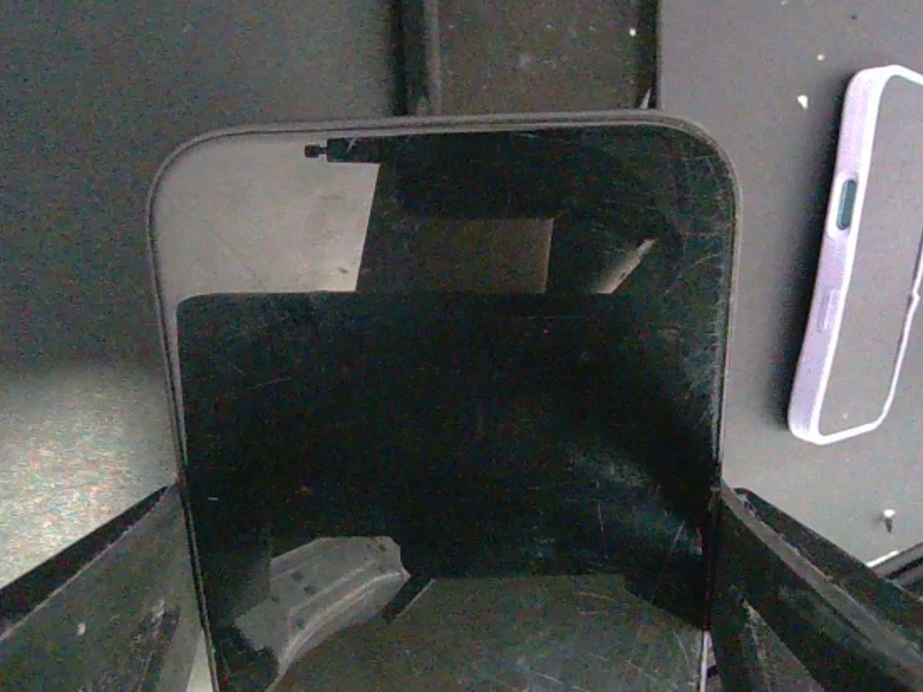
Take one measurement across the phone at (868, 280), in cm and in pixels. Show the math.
Actual size ≈ 15.2 cm
Opposite edges: (840, 439), (907, 70)
Size in the image = √((907 − 840)² + (439 − 70)²) = 375 px
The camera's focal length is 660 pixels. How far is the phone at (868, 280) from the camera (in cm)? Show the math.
Depth = focal length × actual size ÷ size in the image = 660 × 15.2 ÷ 375 = 26.8 cm
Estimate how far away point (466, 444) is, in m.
0.084
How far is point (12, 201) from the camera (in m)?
0.110
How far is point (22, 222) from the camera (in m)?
0.112
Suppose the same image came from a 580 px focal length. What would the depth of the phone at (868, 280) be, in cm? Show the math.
Depth = focal length × actual size ÷ size in the image = 580 × 15.2 ÷ 375 = 23.5 cm
